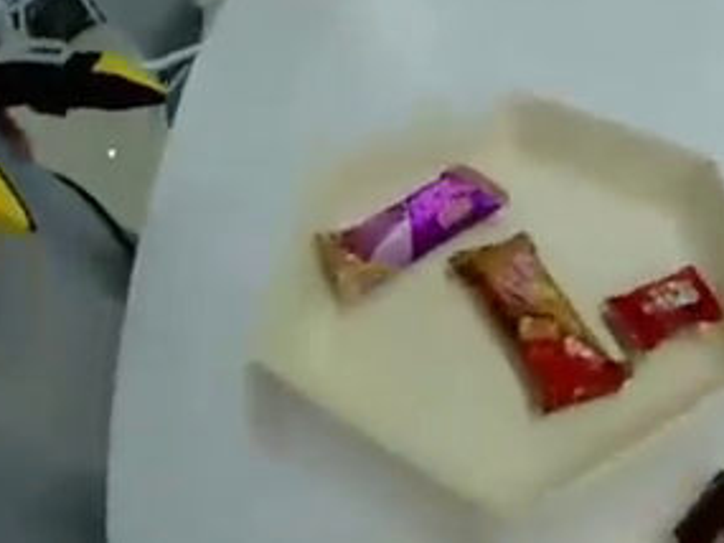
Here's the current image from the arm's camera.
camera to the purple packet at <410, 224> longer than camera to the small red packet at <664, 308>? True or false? true
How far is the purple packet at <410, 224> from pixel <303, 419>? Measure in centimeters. They're about 9.4 cm apart.
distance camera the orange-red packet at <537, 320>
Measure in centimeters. Roughly 18.7 cm.
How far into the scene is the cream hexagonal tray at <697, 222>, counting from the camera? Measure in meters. Maybe 0.209 m.
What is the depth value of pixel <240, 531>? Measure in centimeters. Its depth is about 17.8 cm.
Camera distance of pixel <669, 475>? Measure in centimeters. Pixel <669, 475> sits about 15.2 cm away.
